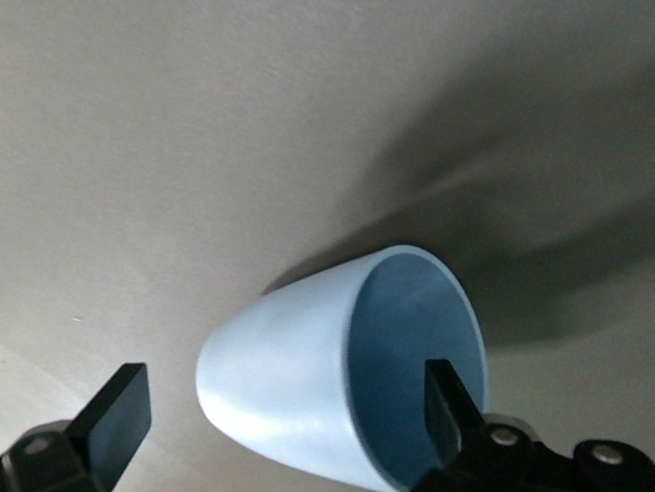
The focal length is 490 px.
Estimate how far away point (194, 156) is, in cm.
19.9
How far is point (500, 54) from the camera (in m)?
0.13
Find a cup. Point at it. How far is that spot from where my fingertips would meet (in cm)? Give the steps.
Where the fingertips would meet: at (289, 393), depth ≈ 16.4 cm
Cup: at (311, 376), depth ≈ 14.1 cm
Forward = object depth − fingertip depth = 14.1 − 16.4 = -2.3 cm
Right of the fingertips ≈ 0.8 cm
Down from the fingertips ≈ -1.4 cm
Distance = √(forward² + right² + down²) = √((-2.3)² + 0.8² + (-1.4)²) = 2.8 cm
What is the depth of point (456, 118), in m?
0.15
